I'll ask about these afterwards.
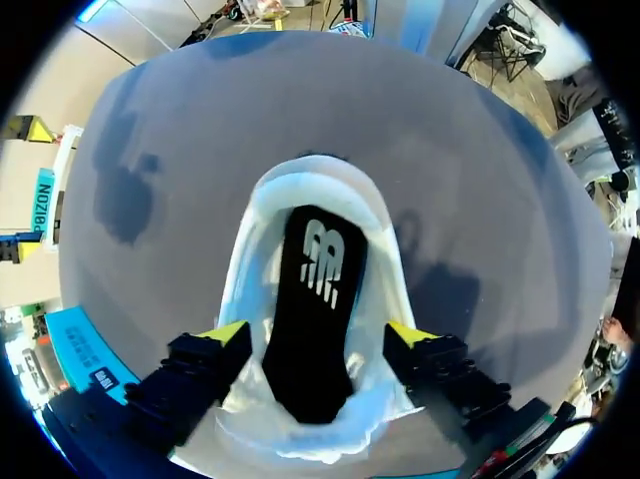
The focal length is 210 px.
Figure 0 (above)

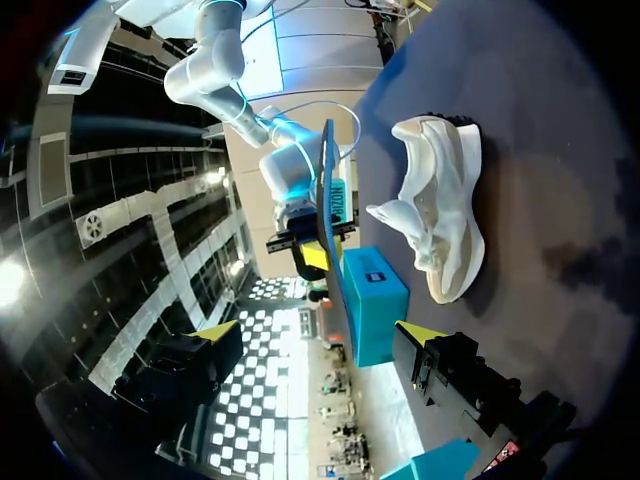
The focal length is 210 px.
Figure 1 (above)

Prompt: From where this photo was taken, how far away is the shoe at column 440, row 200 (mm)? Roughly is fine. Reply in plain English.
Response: Somewhere near 224 mm.

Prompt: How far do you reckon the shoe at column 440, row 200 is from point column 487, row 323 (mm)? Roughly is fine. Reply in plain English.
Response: Around 197 mm, point to point.

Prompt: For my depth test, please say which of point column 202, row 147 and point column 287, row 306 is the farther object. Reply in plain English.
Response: I'd go with point column 287, row 306.

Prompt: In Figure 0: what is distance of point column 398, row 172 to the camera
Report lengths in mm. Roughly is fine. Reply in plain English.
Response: Estimated at 178 mm.

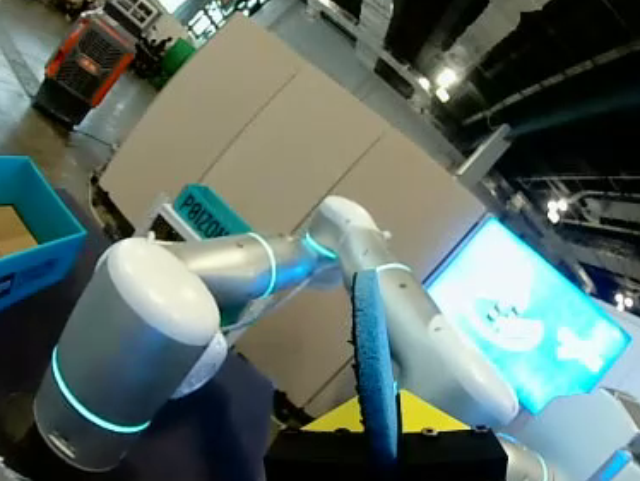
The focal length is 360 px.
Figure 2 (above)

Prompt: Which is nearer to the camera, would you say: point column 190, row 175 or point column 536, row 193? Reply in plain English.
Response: Point column 190, row 175 is closest.

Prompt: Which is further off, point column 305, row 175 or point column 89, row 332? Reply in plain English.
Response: Point column 305, row 175 is more distant.

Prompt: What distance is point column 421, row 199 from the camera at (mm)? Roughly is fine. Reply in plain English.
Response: Approximately 2120 mm.

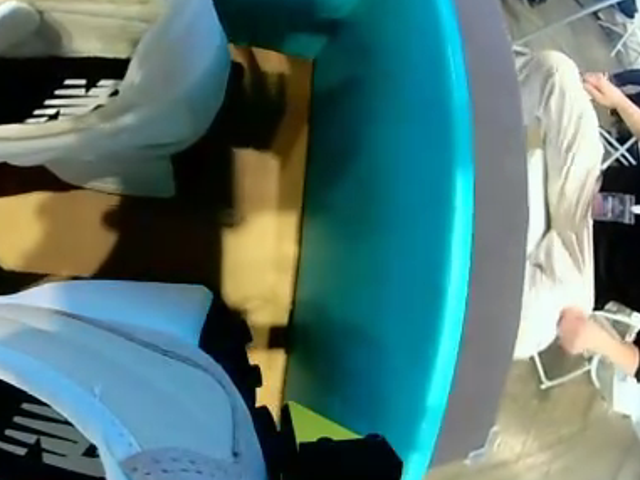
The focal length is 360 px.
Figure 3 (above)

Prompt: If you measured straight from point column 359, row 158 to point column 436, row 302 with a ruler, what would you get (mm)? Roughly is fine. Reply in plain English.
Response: That's roughly 81 mm.

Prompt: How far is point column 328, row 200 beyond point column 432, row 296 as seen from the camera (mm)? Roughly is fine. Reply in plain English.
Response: Just about 85 mm.

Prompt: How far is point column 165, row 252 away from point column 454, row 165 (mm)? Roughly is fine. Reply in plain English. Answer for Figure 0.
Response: Roughly 336 mm.

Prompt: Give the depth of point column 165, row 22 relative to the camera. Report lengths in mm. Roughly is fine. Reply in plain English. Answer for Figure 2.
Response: It's 5072 mm away.

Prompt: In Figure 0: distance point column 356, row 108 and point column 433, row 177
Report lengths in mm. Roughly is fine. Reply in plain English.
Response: Just about 104 mm.

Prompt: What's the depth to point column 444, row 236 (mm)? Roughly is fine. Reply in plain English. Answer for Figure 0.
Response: It's 175 mm away.

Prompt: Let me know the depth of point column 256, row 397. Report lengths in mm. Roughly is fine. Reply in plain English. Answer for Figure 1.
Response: Somewhere near 5312 mm.

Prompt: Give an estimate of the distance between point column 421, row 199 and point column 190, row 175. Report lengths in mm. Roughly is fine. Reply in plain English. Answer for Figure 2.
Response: Approximately 1566 mm.

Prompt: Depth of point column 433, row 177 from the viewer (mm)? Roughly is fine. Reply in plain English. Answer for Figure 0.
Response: 175 mm, roughly.

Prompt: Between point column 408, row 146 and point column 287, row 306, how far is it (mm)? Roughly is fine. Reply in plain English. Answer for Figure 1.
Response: Just about 7865 mm.

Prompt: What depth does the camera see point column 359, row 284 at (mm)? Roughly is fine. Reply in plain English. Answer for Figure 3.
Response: The depth is 146 mm.

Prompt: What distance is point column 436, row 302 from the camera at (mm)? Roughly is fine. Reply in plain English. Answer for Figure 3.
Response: Roughly 100 mm.

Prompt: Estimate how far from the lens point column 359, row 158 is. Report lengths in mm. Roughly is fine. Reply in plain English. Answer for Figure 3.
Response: Close to 157 mm.

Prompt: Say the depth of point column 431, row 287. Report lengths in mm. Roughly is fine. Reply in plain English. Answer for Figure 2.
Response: It's roughly 1920 mm from the lens.

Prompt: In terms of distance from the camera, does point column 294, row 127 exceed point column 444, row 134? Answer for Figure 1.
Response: Yep

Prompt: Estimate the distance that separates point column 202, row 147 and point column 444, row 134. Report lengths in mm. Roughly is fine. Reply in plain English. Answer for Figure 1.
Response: Roughly 7905 mm.

